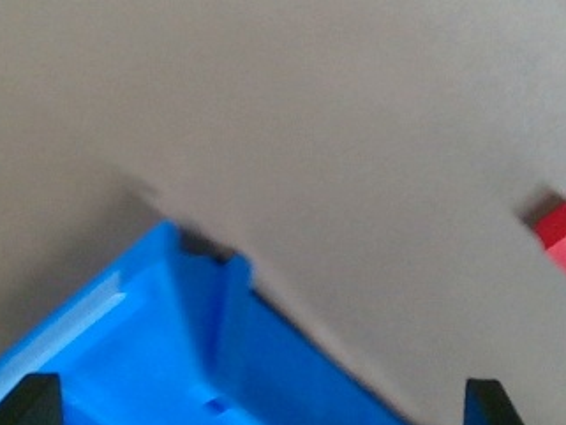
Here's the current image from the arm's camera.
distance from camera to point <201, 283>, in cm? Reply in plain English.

The estimated depth of point <201, 283> from the camera is 44.9 centimetres.

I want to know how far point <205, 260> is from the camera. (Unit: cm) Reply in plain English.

Point <205, 260> sits 47.7 centimetres from the camera.

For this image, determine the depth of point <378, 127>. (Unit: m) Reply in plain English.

Point <378, 127> is at a depth of 0.462 metres.

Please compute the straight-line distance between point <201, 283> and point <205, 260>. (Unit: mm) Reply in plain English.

As the crow flies, point <201, 283> to point <205, 260> is 30 millimetres.

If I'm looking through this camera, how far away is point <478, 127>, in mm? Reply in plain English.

From the viewpoint of this photo, point <478, 127> is 456 millimetres away.

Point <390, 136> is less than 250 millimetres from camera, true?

no

